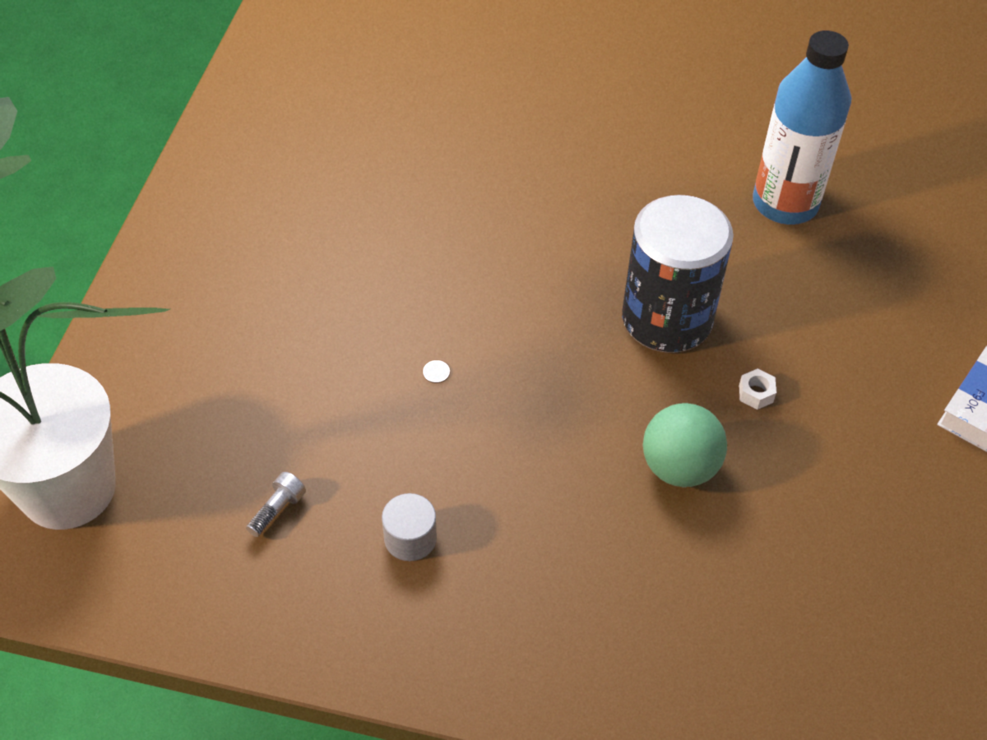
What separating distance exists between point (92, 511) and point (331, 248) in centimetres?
30.4

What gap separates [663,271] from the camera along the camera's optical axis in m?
0.995

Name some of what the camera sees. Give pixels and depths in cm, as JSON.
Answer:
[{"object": "cylinder", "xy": [410, 527], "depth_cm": 94.0}, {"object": "nut", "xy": [760, 381], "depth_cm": 105.0}]

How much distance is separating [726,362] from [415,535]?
29.9 cm

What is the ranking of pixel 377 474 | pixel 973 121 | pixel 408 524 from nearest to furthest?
1. pixel 408 524
2. pixel 377 474
3. pixel 973 121

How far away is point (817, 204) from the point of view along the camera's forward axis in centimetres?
114.9

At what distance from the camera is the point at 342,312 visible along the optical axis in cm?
109.3

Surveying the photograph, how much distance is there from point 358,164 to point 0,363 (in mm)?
1242

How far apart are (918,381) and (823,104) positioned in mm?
230

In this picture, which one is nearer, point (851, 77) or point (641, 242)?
point (641, 242)

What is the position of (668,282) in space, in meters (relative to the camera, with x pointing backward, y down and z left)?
(-1.002, -0.065, -0.130)

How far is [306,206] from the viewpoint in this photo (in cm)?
116.2

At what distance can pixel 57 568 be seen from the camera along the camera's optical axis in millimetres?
952

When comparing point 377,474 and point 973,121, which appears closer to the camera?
point 377,474

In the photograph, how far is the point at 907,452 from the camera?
3.347 ft

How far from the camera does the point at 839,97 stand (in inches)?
41.55

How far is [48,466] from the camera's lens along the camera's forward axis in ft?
2.948

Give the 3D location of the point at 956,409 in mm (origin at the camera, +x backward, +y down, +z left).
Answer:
(-1020, 30, -351)
